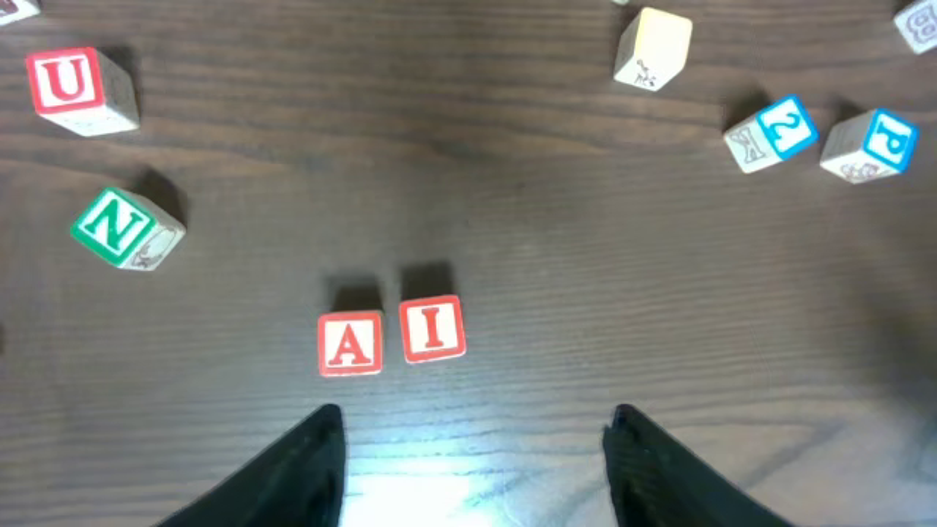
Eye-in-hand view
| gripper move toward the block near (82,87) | 184 millimeters left, 49 millimeters up, 166 millimeters forward. |
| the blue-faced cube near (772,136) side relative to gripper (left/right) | Right. |
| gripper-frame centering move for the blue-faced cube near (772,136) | 167 millimeters right, 20 millimeters up. |
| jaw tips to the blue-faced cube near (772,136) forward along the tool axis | 197 millimeters. |
